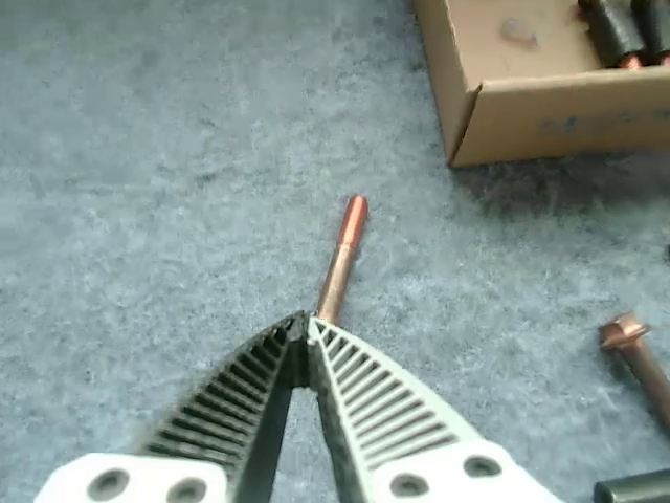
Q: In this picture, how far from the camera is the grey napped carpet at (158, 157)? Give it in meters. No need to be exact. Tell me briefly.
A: The camera is separated from the grey napped carpet at (158, 157) by 0.24m.
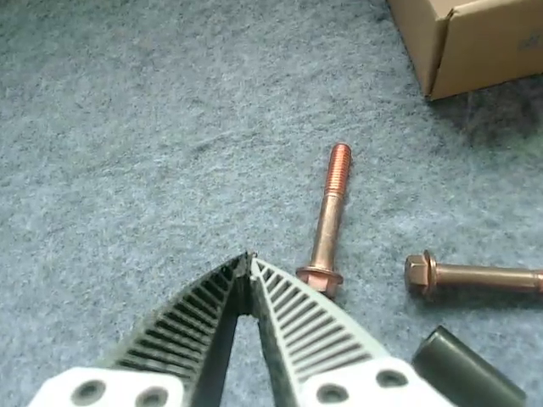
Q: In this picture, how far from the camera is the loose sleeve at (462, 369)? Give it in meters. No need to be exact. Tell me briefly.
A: The camera is separated from the loose sleeve at (462, 369) by 0.13m.
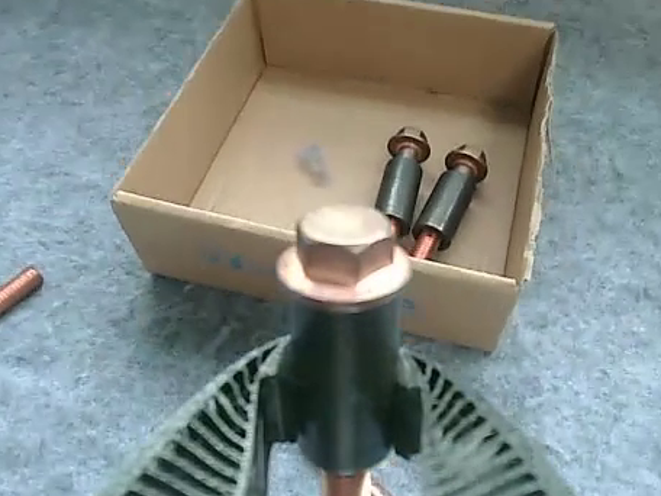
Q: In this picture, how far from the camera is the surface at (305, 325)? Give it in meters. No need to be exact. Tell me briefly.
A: The camera is separated from the surface at (305, 325) by 0.10m.
